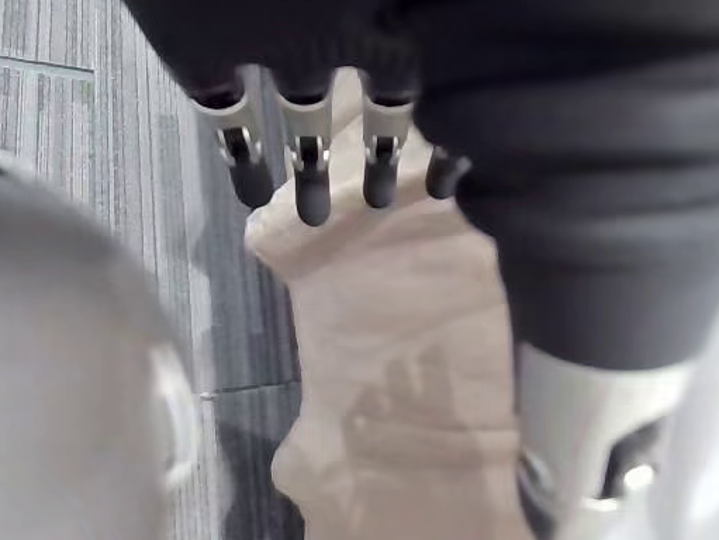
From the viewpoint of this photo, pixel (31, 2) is 64.9cm away.
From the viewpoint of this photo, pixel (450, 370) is 31.0cm away.
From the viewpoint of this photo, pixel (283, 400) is 60.6cm away.
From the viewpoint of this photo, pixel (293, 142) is 14.7cm away.
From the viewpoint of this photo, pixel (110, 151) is 62.5cm away.
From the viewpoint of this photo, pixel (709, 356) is 17.6cm away.
